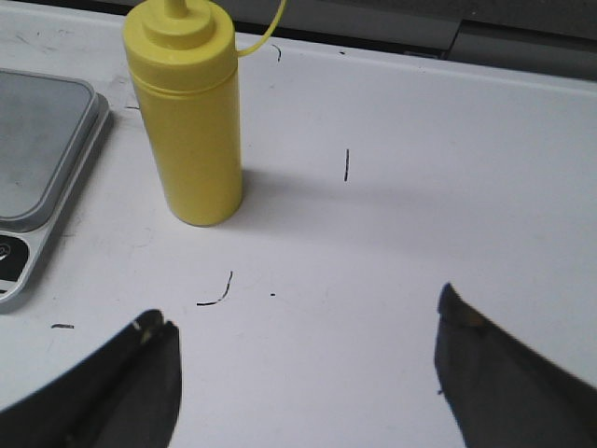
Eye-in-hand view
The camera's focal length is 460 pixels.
When the bottle near (183, 55) is dragged toward the photo's centre, which side of it trails, right or left? Answer: left
Pulling the scale near (54, 119) to centre it in the picture: is the trailing edge its right or left side? Answer: left
To get farther from the bottle near (183, 55), which way should the gripper slide sideways in the camera's view, left or right? Answer: right
